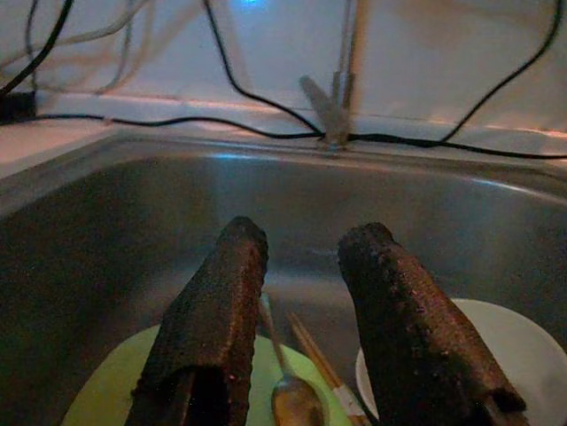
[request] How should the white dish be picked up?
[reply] Grip it gently but firmly by the rim, since it may be slippery or breakable.
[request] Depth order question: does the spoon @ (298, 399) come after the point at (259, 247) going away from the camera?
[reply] Yes.
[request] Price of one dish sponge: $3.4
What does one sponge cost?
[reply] One dish sponge costs $3.4.
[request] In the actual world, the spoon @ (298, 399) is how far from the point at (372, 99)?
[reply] Somewhere around 36.5 centimetres.
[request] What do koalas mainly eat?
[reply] Koalas mainly eat eucalyptus leaves.
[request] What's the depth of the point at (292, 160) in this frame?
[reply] The depth is 40.6 centimetres.
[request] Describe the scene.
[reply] The view looks into a metal sink holding a green dish, a white dish, a spoon and some thin wooden sticks that look like chopsticks. Two dark, rough-textured gripper fingers reach in from the bottom of the view. Behind the sink, black cables run along a pale wall near a slim metal tap.
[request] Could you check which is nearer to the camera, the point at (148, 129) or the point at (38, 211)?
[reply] Going with the point at (38, 211).
